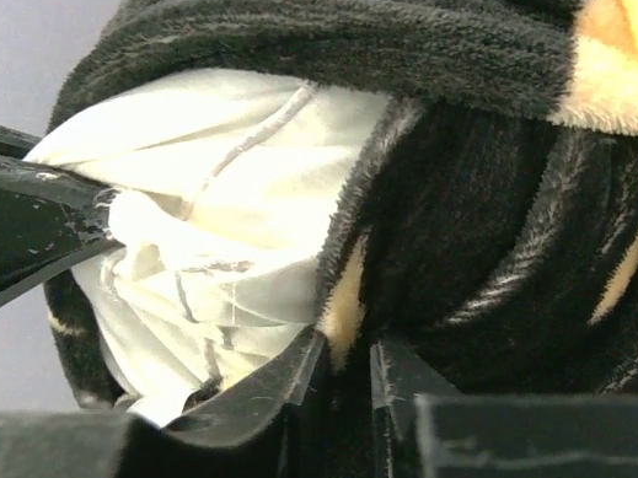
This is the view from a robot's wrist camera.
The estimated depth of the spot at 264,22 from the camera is 11.9 centimeters.
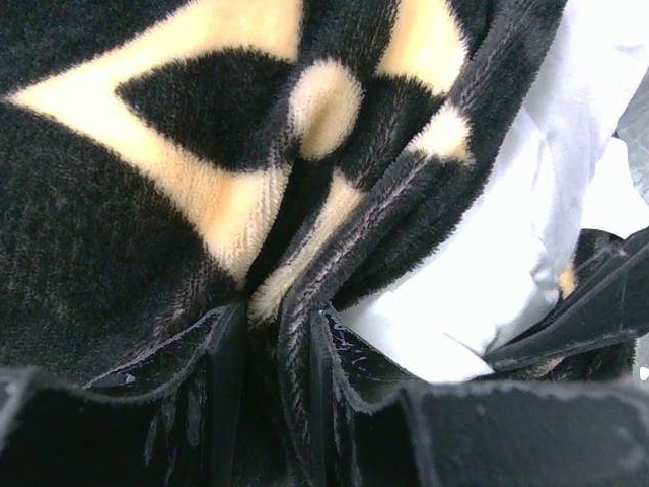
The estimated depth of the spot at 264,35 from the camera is 11.9 centimeters.
